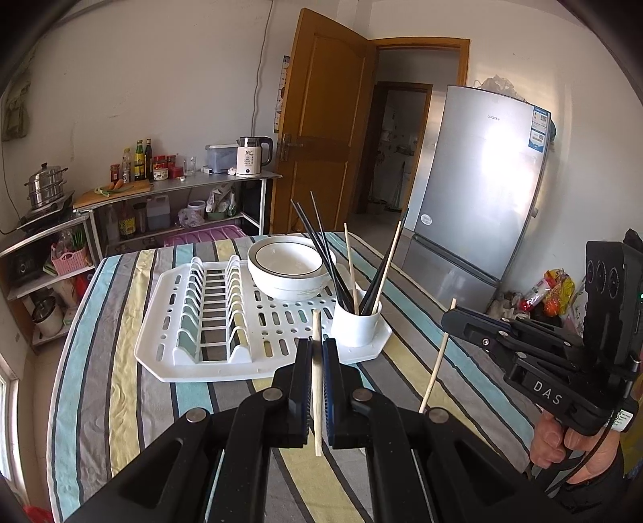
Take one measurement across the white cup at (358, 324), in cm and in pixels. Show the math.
Physical size: about 6.8 cm
Edges: (331, 325), (376, 324)
Size in pixels = sqrt((376 - 331)^2 + (325 - 324)^2) = 45 px
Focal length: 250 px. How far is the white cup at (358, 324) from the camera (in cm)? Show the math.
Depth = focal length * physical size / size in pixels = 250 * 6.8 / 45 = 37.8 cm
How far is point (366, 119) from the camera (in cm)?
167.2
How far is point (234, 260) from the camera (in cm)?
46.6
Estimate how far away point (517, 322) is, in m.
0.144
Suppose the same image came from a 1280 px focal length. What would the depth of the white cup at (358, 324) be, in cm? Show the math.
Depth = focal length * physical size / size in pixels = 1280 * 6.8 / 45 = 193.4 cm
